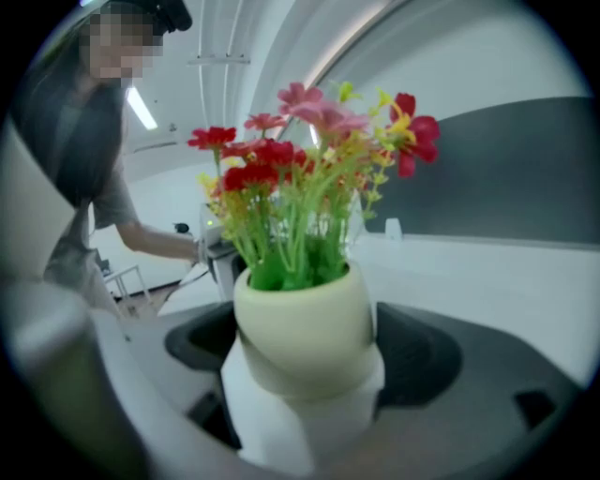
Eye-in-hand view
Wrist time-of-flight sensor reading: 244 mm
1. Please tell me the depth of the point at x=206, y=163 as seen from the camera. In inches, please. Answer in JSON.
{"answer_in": 109.8}
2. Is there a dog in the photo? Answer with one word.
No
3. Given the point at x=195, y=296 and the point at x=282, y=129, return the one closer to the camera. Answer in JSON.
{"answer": "point at x=195, y=296"}
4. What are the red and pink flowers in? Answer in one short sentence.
The flowers are in a pale, rounded pot.
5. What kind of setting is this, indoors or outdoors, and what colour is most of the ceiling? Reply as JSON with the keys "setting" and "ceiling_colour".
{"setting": "indoors", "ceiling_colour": "white"}
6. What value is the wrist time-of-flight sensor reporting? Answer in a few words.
244 mm
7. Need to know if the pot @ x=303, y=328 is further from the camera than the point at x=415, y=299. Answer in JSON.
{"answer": false}
